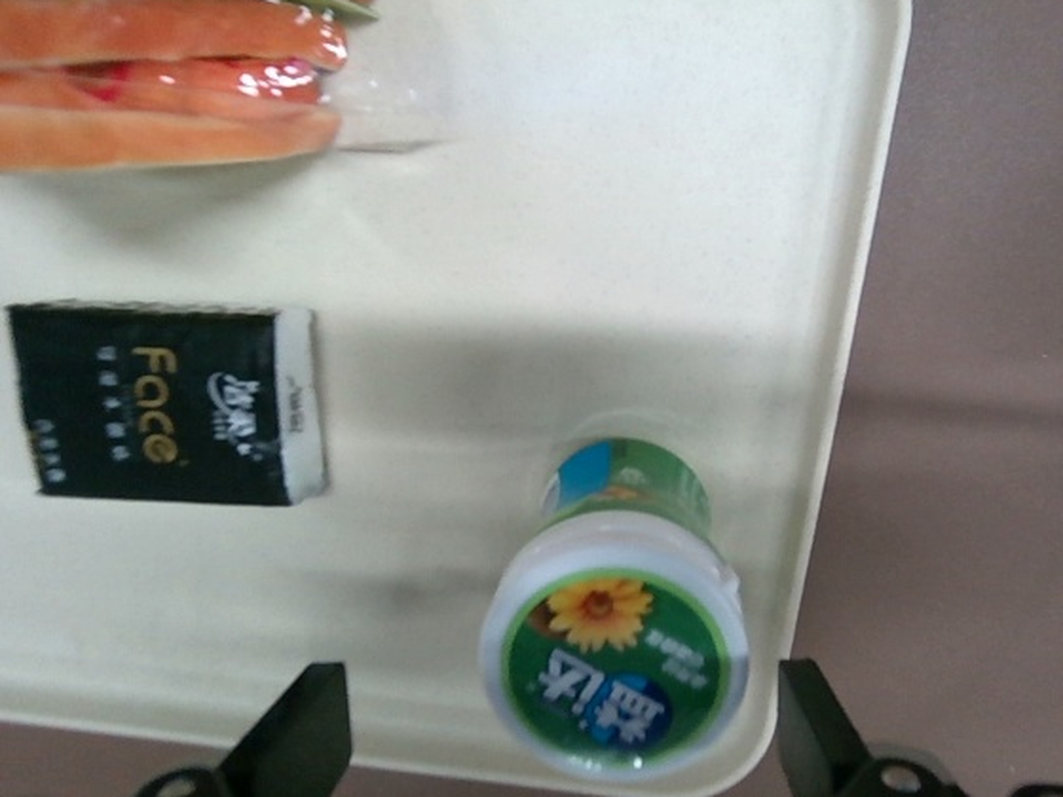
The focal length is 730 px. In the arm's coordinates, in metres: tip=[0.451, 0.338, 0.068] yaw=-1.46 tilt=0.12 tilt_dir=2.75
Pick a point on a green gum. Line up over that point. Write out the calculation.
Green gum: at (612, 649)
Where the gripper would land: (569, 667)
Error right in the image ≈ 0.010 m
Error up in the image ≈ 0.010 m
Image right, in the arm's axes = (cos(yaw), sin(yaw)) = (cos(-1.46), sin(-1.46)) = (0.111, -0.994)
Image up, in the arm's axes = (-sin(yaw), cos(yaw)) = (0.994, 0.111)
Move = error right × image right + error up × image up = 0.010 × (0.111, -0.994) + 0.010 × (0.994, 0.111) = (0.011, -0.009) m
Goal = tip + move = (0.451, 0.338) + (0.011, -0.009) = (0.462, 0.329) m
Distance to move = √(0.011² + (-0.009)²) = 0.014 m
Lined up to begin with (within 0.02 m)? 0.014 < 0.02, so yes
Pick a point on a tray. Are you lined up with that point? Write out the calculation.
Tray: at (572, 245)
Where the gripper would land: (569, 667)
Error right in the image ≈ -0.005 m
Error up in the image ≈ 0.087 m
Image right, in the arm's axes = (cos(yaw), sin(yaw)) = (cos(-1.46), sin(-1.46)) = (0.111, -0.994)
Image up, in the arm's axes = (-sin(yaw), cos(yaw)) = (0.994, 0.111)
Move = error right × image right + error up × image up = -0.005 × (0.111, -0.994) + 0.087 × (0.994, 0.111) = (0.086, 0.015) m
Goal = tip + move = (0.451, 0.338) + (0.086, 0.015) = (0.537, 0.353) m
Distance to move = √(0.086² + 0.015²) = 0.087 m
Lined up (within 0.02 m)? 0.087 ≥ 0.02, so no
